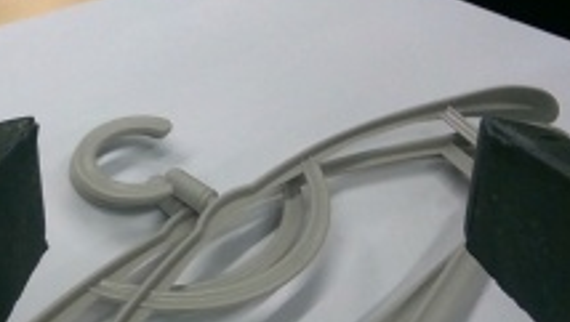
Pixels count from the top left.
How far away does the spot at pixel column 355, row 182 sit from the point where this was shot? 0.345 meters
Out of the spot at pixel column 528, row 57 and the spot at pixel column 371, row 286, which is closer in? the spot at pixel column 371, row 286
Depth reading at the spot at pixel column 177, row 126? 0.356 meters
Distance, the spot at pixel column 355, row 182 to the spot at pixel column 379, row 235? 0.041 meters
Give me the range from the camera to the spot at pixel column 185, row 206. 0.297 meters
what is distance of the spot at pixel column 379, row 235 to the camera 0.315 meters
Work out how far the spot at pixel column 286, row 155 is from the camera's viewpoint. 0.353 meters
How far is the spot at pixel column 177, row 126 away from the spot at pixel column 371, row 286? 0.150 meters
